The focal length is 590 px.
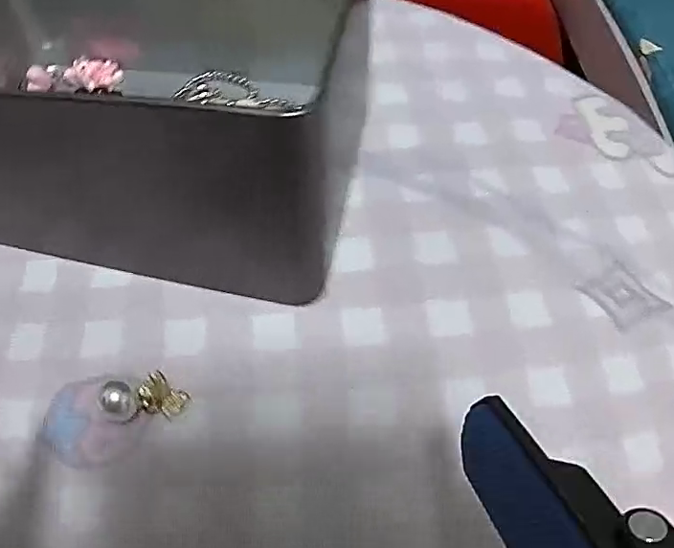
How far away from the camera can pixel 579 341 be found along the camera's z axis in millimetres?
160

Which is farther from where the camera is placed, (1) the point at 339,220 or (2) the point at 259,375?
(1) the point at 339,220

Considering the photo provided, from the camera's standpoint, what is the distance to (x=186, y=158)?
0.123 meters

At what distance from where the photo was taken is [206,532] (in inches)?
5.07

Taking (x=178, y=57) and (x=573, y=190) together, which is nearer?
(x=573, y=190)

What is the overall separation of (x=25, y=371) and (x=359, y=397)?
0.305 feet

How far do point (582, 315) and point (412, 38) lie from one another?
13.9 centimetres

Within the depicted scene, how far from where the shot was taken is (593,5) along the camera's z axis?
86.1 centimetres

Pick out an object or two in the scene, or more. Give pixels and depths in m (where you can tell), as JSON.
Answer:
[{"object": "chain", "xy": [235, 92]}, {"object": "dark grey box", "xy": [148, 113], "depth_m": 0.113}, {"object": "pink charm", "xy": [82, 77], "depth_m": 0.213}]

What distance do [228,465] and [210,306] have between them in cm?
4.7

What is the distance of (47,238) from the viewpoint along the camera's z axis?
0.164 metres

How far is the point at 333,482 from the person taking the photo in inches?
5.40

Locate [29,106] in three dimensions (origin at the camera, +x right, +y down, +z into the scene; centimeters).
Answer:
(-6.8, -3.8, 11.6)

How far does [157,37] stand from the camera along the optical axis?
205 millimetres

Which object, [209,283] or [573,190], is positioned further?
[573,190]

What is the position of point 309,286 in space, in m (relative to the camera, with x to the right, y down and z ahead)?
(-0.007, 0.003, 0.159)

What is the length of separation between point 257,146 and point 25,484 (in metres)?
0.104

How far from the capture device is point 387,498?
0.443 ft
